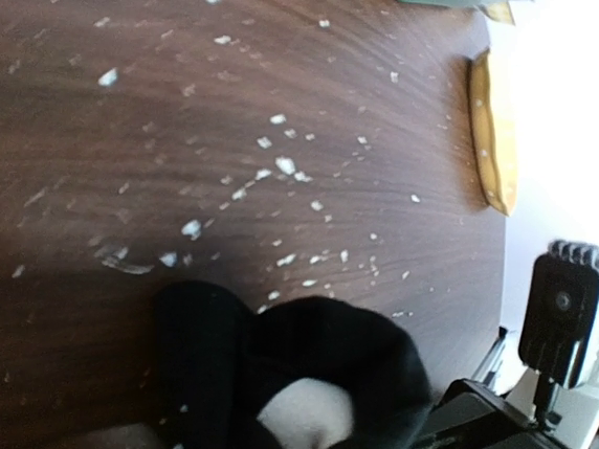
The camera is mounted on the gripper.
- the black underwear at (x=304, y=373) camera depth: 8.0 centimeters
- dist the spot at pixel (x=331, y=199) to the black underwear at (x=304, y=373): 6.8 centimeters
- the spot at pixel (x=562, y=2) distance from the spot at pixel (x=211, y=321): 73.6 centimeters
- the spot at pixel (x=562, y=2) depth beyond the spot at pixel (x=331, y=199): 29.4 centimeters
- depth reading for the spot at pixel (x=138, y=112): 7.4 centimeters
- the spot at pixel (x=211, y=321) z distance from camera: 8.2 centimeters
- the spot at pixel (x=312, y=327) z distance from camera: 8.6 centimeters
